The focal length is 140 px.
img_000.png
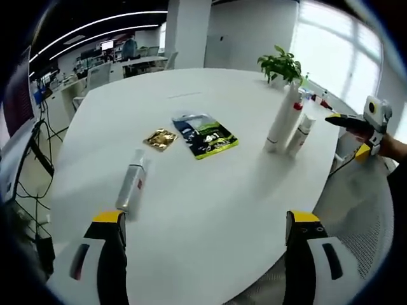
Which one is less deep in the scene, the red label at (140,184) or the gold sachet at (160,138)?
the red label
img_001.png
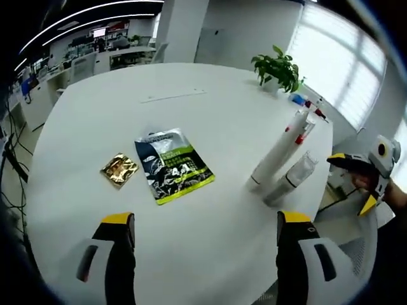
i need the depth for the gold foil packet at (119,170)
approx. 0.218 metres
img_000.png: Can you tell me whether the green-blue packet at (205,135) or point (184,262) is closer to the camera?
point (184,262)
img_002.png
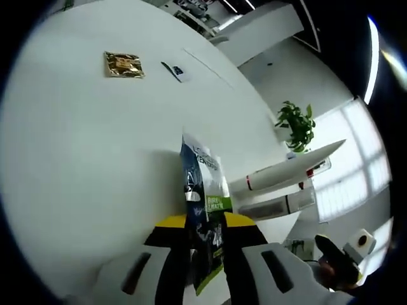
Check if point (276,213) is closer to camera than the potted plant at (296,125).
yes
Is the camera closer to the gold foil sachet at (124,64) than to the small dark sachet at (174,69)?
yes
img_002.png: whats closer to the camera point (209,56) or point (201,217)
point (201,217)
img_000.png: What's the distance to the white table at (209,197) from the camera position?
approx. 0.218 metres
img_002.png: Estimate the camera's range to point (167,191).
approx. 0.129 metres
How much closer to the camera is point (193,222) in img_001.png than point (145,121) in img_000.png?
0.163 metres
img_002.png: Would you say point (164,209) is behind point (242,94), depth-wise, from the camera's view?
no
